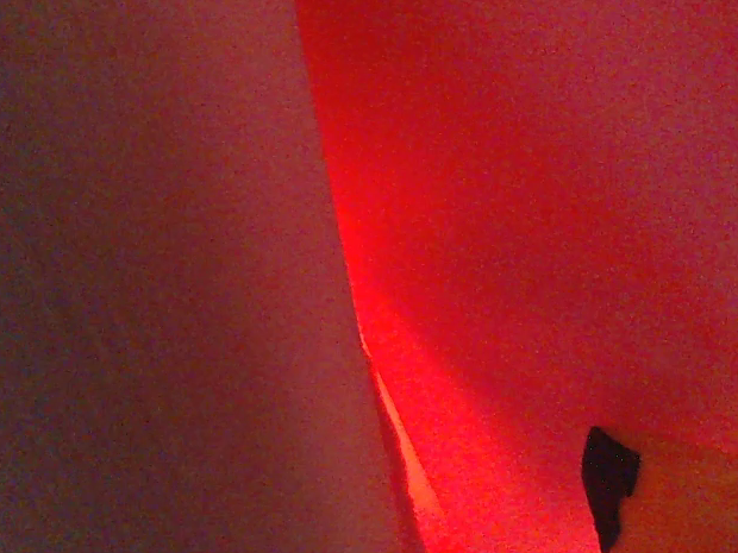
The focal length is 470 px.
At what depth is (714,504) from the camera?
6.4cm

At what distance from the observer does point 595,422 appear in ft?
0.304

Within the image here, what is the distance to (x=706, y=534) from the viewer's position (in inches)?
2.50

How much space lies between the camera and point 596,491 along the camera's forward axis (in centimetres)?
9.1

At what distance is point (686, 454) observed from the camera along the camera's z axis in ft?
0.247

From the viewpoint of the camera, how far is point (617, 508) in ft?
0.275

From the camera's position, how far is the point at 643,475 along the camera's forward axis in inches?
3.02

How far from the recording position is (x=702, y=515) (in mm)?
65

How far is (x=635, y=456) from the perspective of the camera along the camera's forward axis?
0.080 meters
